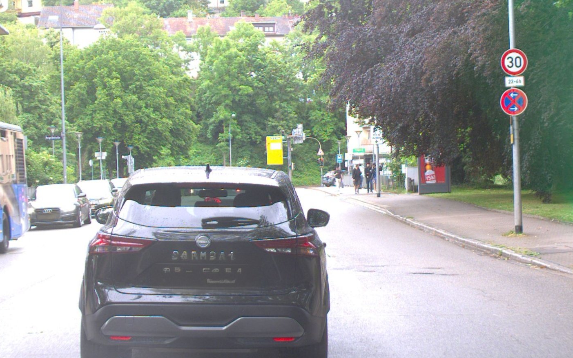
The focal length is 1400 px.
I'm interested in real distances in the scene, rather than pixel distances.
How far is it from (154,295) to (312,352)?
1.13 meters

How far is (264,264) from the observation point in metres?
9.47

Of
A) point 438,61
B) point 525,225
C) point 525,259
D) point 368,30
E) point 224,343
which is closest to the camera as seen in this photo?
point 224,343

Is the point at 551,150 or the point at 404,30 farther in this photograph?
the point at 404,30

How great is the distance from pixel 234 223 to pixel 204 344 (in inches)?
33.2

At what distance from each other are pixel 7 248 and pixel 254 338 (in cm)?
2267

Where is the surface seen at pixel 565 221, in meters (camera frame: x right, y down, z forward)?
(7.06, 1.06, 35.42)

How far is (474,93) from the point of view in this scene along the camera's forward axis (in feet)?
173

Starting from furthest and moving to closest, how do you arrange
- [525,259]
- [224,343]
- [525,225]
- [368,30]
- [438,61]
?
[368,30], [438,61], [525,225], [525,259], [224,343]

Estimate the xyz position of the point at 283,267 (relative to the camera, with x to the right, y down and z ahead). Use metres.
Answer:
(-0.02, 0.60, 9.51)

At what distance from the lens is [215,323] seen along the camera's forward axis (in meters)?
9.40

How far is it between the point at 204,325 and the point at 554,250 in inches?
668

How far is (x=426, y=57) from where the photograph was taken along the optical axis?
46.1 meters

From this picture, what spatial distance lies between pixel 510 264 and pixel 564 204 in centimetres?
2008

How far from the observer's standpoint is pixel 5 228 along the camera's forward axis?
2940 centimetres

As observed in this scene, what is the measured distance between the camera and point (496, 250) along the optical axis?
28.1 m

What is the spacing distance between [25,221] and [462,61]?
53.6ft

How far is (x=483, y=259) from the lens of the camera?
84.1ft

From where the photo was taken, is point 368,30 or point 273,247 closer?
point 273,247

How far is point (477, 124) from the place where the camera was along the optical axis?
189 ft

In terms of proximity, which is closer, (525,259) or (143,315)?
(143,315)

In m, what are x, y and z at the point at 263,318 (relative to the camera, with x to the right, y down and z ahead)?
(-0.15, 0.94, 9.44)

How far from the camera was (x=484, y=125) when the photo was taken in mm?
60660
